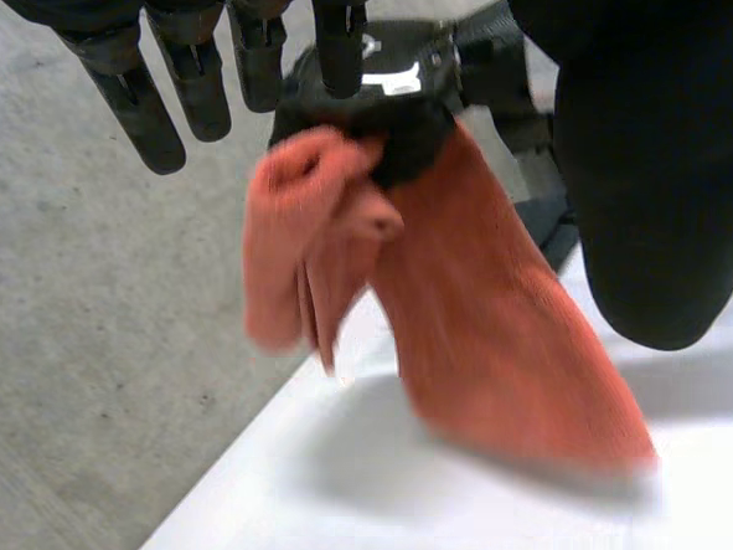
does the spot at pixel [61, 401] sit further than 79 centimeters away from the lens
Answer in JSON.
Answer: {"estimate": false}
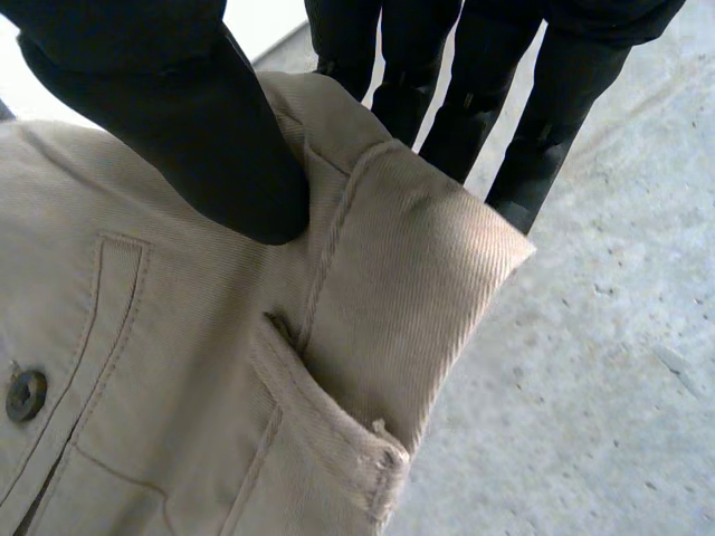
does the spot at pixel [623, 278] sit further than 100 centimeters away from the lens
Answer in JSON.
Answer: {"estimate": false}
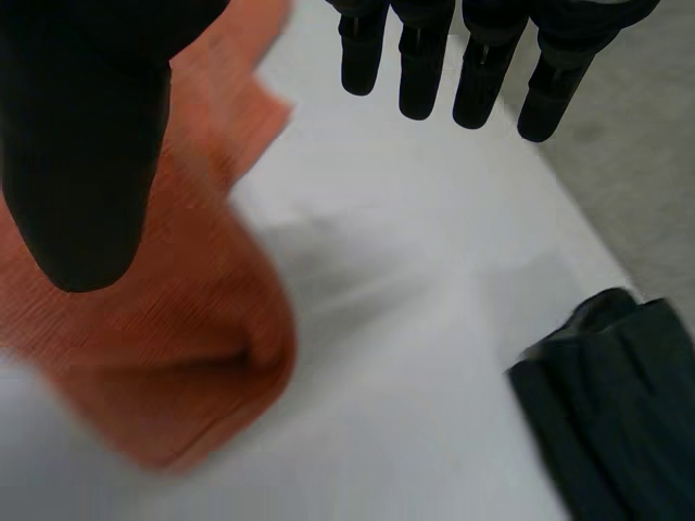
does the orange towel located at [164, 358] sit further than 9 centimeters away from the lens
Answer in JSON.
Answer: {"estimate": true}
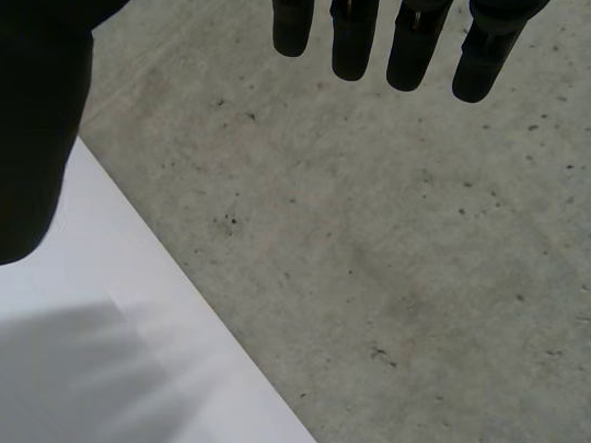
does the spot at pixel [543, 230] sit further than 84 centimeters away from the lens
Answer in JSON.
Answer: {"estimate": false}
